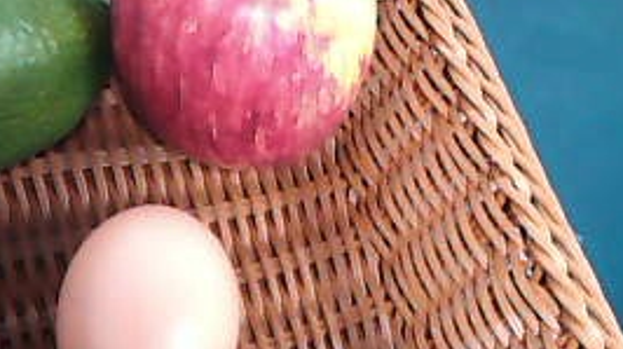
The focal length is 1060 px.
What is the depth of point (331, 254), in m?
0.32
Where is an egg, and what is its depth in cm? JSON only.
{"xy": [151, 293], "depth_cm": 25.4}
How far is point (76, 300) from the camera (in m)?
0.25
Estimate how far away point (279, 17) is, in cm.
26.6
